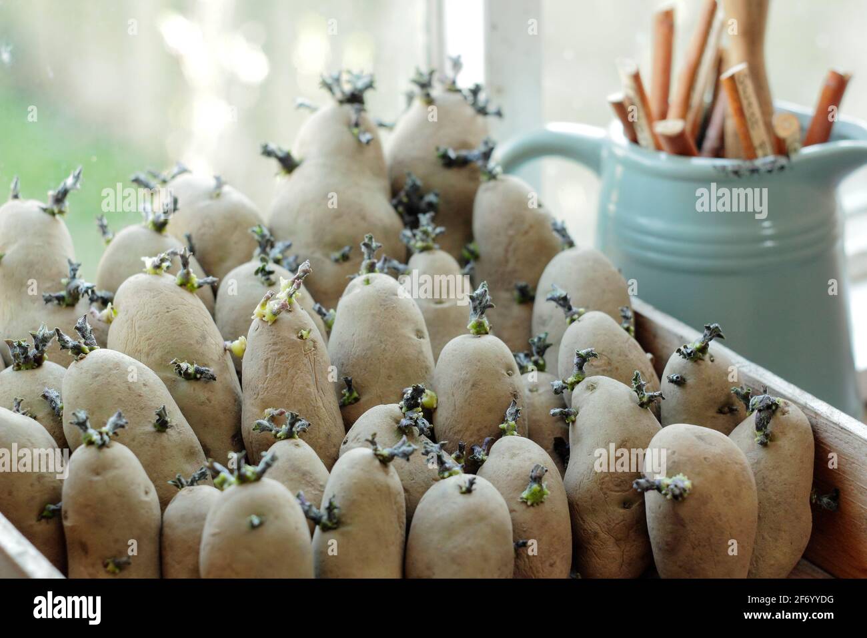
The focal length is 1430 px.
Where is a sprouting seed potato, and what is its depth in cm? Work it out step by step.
Pixel: (334, 189)
Opposite edges: (329, 307), (341, 75)
Size in pixels = sqrt((341 - 329)^2 + (307 - 75)^2) = 232 px
Physical size ≈ 9.0 cm
Distance = focal length * physical size / size in pixels = 1430 * 9.0 / 232 = 55.5 cm
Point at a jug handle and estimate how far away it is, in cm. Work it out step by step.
Pixel: (555, 145)
Opposite edges: (497, 151), (607, 141)
Size in pixels = sqrt((607 - 497)^2 + (151 - 141)^2) = 110 px
Physical size ≈ 4.7 cm
Distance = focal length * physical size / size in pixels = 1430 * 4.7 / 110 = 61.1 cm
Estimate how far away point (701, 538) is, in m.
0.44
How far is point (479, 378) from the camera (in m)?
0.47
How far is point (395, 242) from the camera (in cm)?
55.7
